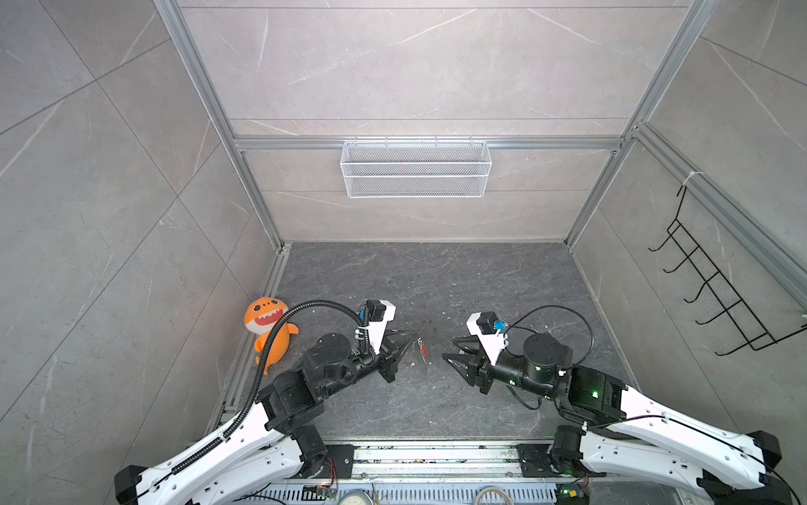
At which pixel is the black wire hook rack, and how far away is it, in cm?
(703, 268), 72.2 cm
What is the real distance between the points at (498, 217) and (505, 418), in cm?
70.1
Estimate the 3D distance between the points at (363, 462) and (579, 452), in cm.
49.5
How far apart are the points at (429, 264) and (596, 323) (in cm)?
59.2
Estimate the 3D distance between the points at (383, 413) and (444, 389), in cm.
17.8
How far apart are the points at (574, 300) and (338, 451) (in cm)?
87.4
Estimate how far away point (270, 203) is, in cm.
113.4
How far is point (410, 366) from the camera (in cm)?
90.9
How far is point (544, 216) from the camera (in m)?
1.174
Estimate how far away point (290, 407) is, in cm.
46.9
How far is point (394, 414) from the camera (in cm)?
82.2
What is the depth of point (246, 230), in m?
1.035
